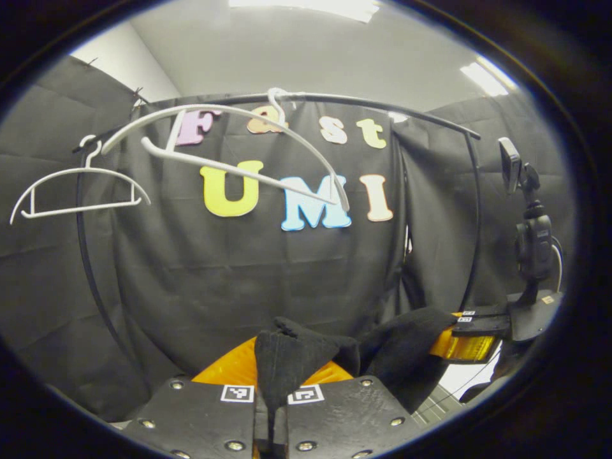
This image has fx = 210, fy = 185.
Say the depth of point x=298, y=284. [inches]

36.0 in, roughly.

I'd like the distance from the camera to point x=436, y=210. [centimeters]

Looks like 95.6 cm.

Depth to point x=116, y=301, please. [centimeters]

Point x=116, y=301 sits about 61.3 cm away.

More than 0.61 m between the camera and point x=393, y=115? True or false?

True

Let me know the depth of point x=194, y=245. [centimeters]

Estimated at 85.3 cm.

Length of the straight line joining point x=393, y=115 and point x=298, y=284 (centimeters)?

roughly 135.8 cm

